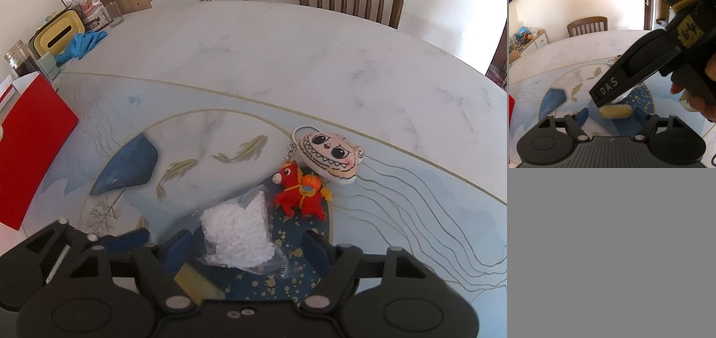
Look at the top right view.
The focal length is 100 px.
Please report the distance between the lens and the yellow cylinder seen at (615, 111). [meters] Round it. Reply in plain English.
Maybe 0.15 metres.
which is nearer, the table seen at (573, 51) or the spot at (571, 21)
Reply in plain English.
The table seen at (573, 51).
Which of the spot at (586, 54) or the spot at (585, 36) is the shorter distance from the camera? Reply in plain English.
The closer one is the spot at (586, 54).
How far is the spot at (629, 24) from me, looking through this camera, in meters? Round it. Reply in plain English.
That's 1.07 metres.
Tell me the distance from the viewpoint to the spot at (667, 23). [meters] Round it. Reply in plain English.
The camera is 1.79 metres from the spot at (667, 23).
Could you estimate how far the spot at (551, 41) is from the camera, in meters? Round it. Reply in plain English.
I'd estimate 0.97 metres.
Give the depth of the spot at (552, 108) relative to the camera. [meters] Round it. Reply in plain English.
Somewhere near 0.17 metres.
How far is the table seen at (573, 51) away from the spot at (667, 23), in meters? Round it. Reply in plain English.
Estimated: 2.61 metres.
